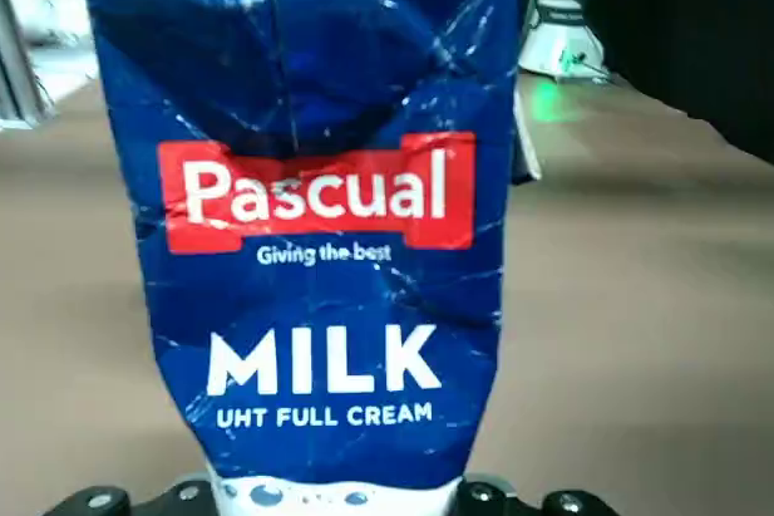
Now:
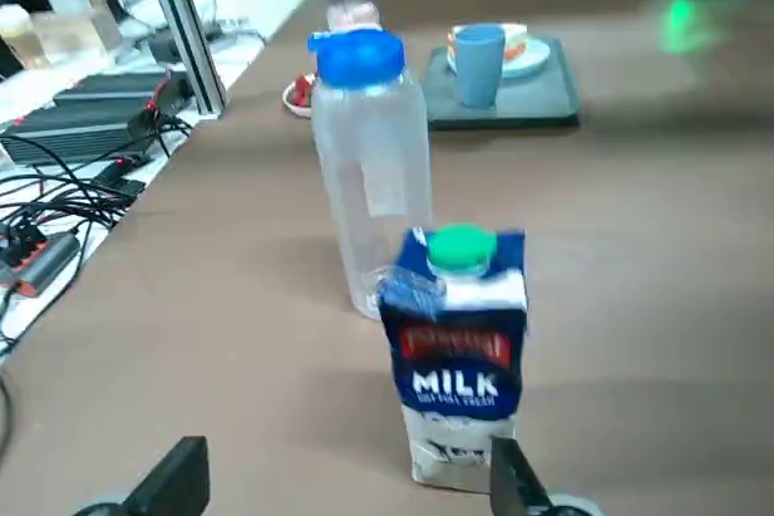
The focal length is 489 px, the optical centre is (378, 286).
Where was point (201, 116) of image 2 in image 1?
[4, 122]
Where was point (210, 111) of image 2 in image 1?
[18, 117]
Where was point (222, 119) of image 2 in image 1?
[38, 131]
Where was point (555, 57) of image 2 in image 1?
hidden
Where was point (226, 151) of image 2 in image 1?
[34, 167]
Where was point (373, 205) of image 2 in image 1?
hidden
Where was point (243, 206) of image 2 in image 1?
[46, 239]
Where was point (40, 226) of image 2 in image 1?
out of view
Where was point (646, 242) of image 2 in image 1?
[575, 305]
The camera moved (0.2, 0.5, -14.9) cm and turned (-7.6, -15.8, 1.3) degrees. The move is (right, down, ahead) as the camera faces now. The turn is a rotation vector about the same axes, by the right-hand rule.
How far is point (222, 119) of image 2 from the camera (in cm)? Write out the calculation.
Match in image 1: (38, 131)
Lens distortion: small
Corrected for the turn = (38, 131) rotated by (7.6, 15.8, -1.3) degrees = (195, 89)
Shift in y = 89 - 119 = -30 px
Pixels from centre = 89 - 286 = -197 px
Depth = (focal length * move down - pixels from centre * move ahead) / shift = (489 * 0.5 - (-197) * (-14.9)) / (-30) = (244.5 - 2935.3) / (-30) = -2690.8 / (-30) = 89.7 cm
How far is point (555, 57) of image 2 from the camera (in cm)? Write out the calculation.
Match in image 1: hidden, so can't triangulate
Estimated depth: about 87.9 cm
